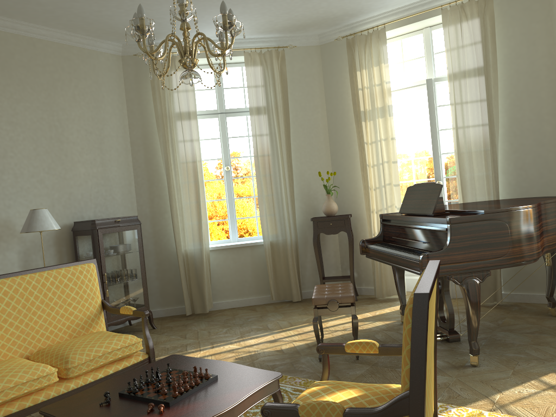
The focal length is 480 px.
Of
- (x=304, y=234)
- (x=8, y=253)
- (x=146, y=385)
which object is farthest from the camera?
(x=304, y=234)

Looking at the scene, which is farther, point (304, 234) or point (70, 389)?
point (304, 234)

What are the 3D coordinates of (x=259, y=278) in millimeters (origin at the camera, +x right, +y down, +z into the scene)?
(-250, 966, 6613)

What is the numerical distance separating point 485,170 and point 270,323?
299cm

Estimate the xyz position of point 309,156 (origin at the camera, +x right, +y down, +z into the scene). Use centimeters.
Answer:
(44, -73, 670)

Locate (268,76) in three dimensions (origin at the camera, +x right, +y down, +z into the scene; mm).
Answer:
(-127, -1757, 6427)

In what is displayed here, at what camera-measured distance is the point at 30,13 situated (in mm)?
5037

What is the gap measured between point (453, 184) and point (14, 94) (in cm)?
511

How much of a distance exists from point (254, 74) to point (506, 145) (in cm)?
323

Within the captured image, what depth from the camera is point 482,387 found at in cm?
330

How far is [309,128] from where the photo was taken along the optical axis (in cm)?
669

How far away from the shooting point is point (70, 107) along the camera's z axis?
5722 mm

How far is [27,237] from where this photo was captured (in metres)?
5.23

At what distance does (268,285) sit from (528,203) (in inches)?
142

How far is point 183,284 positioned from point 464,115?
3987mm

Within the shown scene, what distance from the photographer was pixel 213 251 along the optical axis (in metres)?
6.52

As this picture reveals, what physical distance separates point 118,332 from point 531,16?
19.3ft

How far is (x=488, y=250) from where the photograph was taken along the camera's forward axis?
11.9 ft

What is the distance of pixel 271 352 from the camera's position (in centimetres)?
449

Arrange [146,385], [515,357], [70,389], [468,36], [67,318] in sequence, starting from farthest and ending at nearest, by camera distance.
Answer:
1. [468,36]
2. [515,357]
3. [67,318]
4. [70,389]
5. [146,385]

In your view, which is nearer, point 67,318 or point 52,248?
point 67,318

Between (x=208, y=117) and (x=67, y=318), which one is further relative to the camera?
(x=208, y=117)

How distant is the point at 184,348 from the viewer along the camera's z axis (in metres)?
4.89
